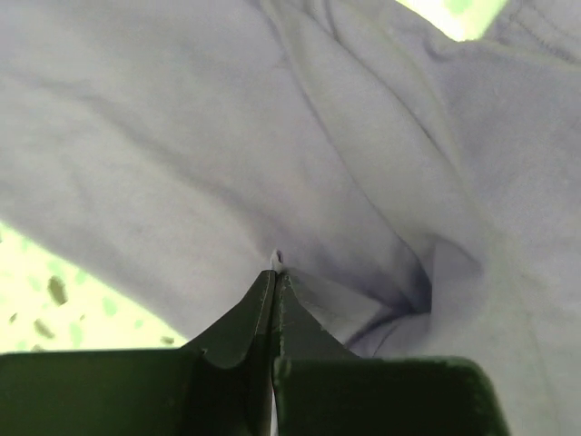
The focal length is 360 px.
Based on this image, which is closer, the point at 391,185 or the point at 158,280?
the point at 391,185

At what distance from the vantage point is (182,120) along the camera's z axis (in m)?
0.189

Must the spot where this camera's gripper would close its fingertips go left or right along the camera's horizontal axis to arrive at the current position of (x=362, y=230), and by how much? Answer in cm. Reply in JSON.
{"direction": "right", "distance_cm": 4.1}

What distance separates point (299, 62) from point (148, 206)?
0.386ft

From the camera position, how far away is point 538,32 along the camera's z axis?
0.143 metres

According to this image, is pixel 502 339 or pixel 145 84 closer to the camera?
pixel 502 339

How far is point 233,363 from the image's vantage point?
0.204 feet

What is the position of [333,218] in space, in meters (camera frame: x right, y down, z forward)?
(0.019, -0.001, 0.178)

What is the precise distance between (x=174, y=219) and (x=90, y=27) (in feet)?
0.368

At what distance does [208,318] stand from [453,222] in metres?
0.149

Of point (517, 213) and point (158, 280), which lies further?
point (158, 280)

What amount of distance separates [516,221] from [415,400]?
0.151 meters

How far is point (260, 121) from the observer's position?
0.179 metres

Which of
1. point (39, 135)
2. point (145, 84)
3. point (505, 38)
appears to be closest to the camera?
point (505, 38)

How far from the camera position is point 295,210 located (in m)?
0.184

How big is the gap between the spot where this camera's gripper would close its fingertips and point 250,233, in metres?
0.054

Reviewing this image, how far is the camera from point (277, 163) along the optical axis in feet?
0.594

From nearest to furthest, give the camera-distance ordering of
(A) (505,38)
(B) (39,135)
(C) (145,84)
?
(A) (505,38) < (C) (145,84) < (B) (39,135)

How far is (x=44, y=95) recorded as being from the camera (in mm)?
206

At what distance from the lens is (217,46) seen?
17.5 cm

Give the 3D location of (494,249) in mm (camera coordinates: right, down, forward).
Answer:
(87, 12, 155)

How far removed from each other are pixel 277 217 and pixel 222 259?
43 millimetres

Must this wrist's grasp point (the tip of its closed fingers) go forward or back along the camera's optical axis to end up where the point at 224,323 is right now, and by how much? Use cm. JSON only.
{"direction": "back", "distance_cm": 5.8}

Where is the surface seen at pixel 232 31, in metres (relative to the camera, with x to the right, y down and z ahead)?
(-0.031, -0.093, 0.172)

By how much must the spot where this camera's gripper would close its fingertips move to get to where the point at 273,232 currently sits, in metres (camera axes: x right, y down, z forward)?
(-0.004, -0.018, 0.044)

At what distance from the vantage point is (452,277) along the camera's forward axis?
0.154 meters
